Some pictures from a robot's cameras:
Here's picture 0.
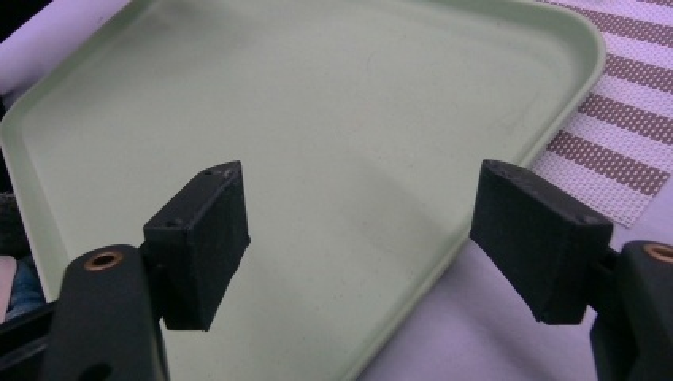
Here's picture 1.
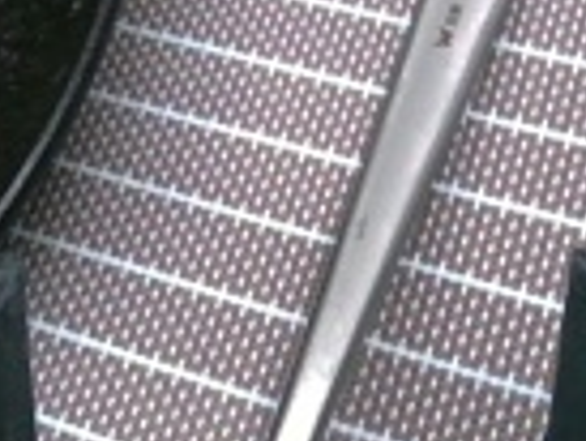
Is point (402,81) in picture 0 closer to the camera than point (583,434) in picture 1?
No.
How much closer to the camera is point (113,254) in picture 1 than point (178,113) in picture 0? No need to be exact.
0.10 m.
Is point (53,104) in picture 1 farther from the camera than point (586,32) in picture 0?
No.
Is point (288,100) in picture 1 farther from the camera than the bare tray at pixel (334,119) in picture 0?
No.
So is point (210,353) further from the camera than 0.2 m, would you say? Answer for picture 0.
No.
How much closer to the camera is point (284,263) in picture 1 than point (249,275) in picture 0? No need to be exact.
0.02 m.
